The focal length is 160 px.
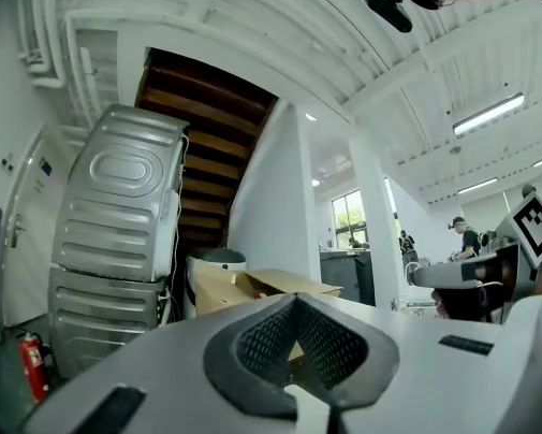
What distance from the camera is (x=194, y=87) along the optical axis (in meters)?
1.150

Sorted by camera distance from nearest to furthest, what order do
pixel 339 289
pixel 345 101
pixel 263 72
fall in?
pixel 339 289, pixel 263 72, pixel 345 101

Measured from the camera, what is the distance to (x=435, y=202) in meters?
4.031

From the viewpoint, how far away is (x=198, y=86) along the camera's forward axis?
1.144 metres

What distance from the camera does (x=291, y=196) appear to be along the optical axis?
3.994 feet

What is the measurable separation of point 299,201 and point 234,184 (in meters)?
1.151

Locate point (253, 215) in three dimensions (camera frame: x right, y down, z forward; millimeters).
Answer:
(-187, -18, 1757)

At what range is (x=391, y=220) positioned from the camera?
1.303 metres

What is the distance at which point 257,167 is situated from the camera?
190.5cm

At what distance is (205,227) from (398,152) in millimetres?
3355

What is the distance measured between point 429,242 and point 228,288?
6.603 metres

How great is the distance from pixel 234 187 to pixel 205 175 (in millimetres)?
377

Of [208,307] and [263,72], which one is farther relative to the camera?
[263,72]

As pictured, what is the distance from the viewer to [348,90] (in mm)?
1361

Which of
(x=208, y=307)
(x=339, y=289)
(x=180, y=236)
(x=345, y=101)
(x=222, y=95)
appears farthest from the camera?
(x=180, y=236)

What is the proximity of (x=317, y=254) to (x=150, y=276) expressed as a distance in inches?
35.38

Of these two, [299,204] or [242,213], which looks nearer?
[299,204]

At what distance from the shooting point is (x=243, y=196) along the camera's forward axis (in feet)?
7.113

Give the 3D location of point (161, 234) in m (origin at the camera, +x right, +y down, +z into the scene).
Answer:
(-0.493, 0.078, 0.666)

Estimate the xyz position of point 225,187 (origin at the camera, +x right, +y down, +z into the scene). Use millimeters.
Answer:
(-570, -370, 2009)

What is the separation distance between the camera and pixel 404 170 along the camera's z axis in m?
2.573

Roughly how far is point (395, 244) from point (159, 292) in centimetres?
173.9
